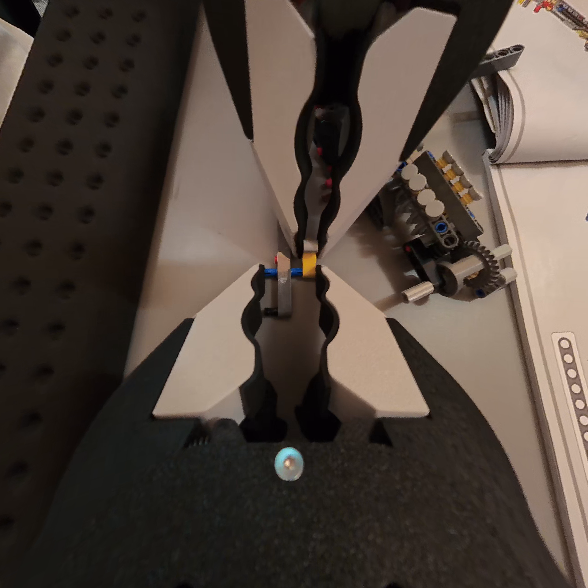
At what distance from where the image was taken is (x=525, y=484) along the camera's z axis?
12.9 cm

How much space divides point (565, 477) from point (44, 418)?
261 mm

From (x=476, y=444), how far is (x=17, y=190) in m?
0.24

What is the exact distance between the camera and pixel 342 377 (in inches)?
2.81

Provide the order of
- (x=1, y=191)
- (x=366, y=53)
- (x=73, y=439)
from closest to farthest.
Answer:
1. (x=366, y=53)
2. (x=73, y=439)
3. (x=1, y=191)

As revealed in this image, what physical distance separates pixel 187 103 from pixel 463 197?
194 mm

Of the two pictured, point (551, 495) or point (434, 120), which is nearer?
point (434, 120)

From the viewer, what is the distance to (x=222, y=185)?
0.17 m

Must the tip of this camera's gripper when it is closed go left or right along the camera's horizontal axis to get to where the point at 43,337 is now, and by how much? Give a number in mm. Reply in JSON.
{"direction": "left", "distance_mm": 126}

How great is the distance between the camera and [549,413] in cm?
13.4

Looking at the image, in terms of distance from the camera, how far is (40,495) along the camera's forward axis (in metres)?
0.11

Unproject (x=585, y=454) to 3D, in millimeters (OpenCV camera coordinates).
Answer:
(153, 84, 130)

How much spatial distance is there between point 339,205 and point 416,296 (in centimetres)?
6.3

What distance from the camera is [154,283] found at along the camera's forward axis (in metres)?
0.15

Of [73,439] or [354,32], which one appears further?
[73,439]

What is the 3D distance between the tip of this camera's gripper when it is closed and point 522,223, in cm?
14.9

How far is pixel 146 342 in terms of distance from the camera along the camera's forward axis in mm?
144

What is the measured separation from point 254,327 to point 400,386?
0.06 m

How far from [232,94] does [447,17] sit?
0.07 m

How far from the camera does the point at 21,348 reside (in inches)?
4.85

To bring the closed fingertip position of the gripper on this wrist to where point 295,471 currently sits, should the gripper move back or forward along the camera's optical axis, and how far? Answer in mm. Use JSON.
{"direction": "back", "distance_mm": 100}

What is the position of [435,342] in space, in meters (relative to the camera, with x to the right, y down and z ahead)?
(0.083, 0.029, 0.145)

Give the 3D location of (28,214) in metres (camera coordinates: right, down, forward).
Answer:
(-0.149, -0.044, 0.138)

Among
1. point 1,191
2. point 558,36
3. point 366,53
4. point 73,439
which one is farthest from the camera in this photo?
point 558,36

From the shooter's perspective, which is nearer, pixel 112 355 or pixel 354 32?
pixel 354 32

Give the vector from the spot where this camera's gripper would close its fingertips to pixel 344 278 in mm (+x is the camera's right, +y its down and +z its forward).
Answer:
(32, 5, 1)

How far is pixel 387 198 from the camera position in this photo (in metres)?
0.14
